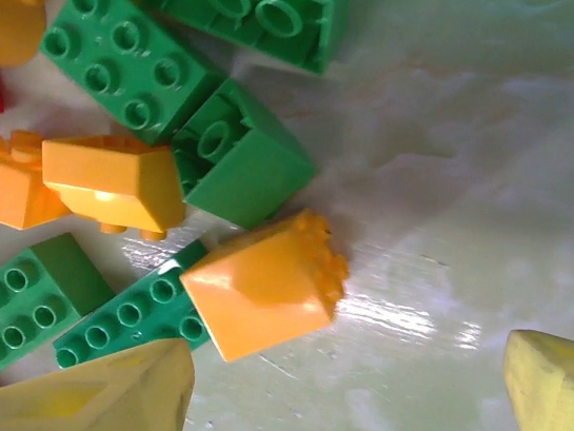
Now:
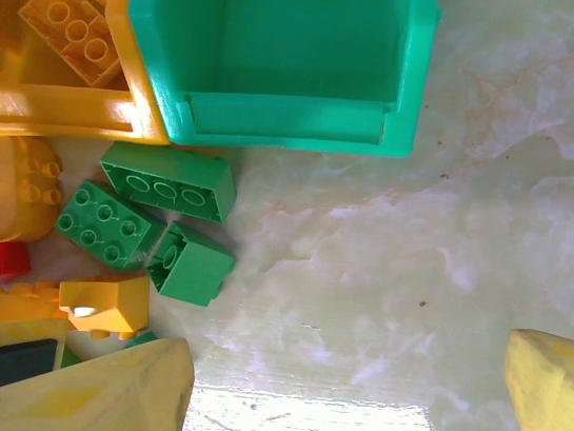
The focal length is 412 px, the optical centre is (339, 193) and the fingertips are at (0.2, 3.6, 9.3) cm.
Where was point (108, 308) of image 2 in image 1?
[123, 196]
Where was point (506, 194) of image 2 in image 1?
out of view
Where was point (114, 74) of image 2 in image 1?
out of view
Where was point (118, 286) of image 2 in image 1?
[139, 161]
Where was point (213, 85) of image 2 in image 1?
out of view
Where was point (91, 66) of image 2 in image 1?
out of view
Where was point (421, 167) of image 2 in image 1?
out of view
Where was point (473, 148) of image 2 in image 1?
out of view
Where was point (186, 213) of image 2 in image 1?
[258, 53]
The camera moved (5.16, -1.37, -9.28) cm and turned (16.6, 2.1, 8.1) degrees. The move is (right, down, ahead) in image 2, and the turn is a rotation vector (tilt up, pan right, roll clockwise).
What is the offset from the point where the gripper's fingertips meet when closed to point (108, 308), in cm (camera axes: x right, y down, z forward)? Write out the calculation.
Match in image 1: (123, 196)
Lens distortion: small
Corrected for the turn = (123, 196) rotated by (-16.6, -2.1, -8.1) degrees = (102, 355)
Disparity in y = 355 − 308 = 47 px
Pixels from centre = 355 − 193 = 162 px
Depth = (focal length × move down − pixels from centre × move ahead) / disparity = (412 × (-1.37) − 162 × (-9.28)) / 47 = (-564.44 − (-1503.36)) / 47 = 938.92 / 47 = 20.0 cm
Right of the camera ≈ -11.4 cm
Down from the camera ≈ 5.6 cm
Offset = (right, down, depth) − fingertips = (-11.4, 5.6, 20.0) − (0.2, 3.6, 9.3) = (-11.6, 2.0, 10.7) cm
Between the fingers? no
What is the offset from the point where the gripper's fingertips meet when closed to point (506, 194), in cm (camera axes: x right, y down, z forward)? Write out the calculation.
Match in image 1: out of view, so can't triangulate
Estimated depth ≈ 22.9 cm
Right of the camera = (x − centre x) × depth / focal length = (506 − 339) × 22.9 / 412 = 9.3 cm
Down from the camera = (y − centre y) × depth / focal length = (194 − 193) × 22.9 / 412 = 0.1 cm
Offset = (right, down, depth) − fingertips = (9.3, 0.1, 22.9) − (0.2, 3.6, 9.3) = (9.1, -3.5, 13.6) cm
Between the fingers? no
